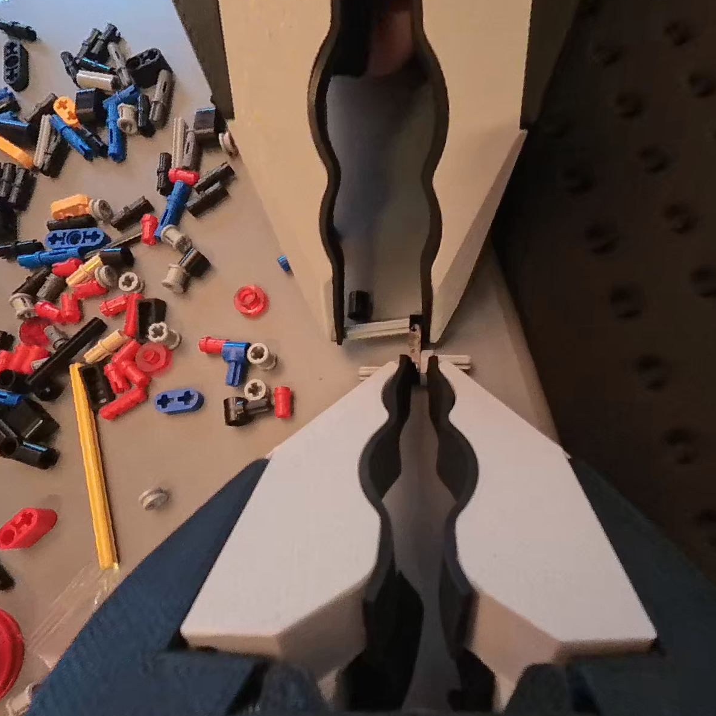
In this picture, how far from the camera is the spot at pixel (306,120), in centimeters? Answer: 12.8 cm.
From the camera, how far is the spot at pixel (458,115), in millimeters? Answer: 124 mm.
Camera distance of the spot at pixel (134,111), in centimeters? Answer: 21.8 cm.
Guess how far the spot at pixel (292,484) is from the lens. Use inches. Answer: 3.5 in.
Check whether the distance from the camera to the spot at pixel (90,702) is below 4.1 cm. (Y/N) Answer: N.
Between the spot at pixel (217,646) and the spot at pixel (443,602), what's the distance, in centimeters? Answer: 3.4 cm.
